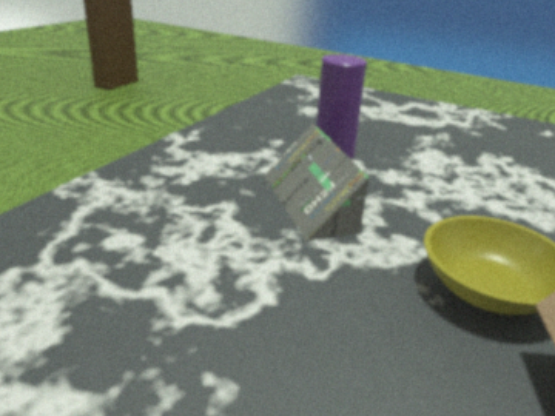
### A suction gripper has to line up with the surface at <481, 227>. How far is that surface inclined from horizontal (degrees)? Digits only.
61

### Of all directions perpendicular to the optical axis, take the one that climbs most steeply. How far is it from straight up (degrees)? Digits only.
30

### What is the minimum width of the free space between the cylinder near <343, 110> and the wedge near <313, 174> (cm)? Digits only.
2.5

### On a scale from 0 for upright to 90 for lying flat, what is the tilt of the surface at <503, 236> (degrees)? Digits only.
31

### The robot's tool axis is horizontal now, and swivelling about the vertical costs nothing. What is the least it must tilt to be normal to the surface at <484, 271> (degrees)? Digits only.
90

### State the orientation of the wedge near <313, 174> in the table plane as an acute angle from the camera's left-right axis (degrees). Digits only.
73

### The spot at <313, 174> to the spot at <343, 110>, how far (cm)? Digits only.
7.6

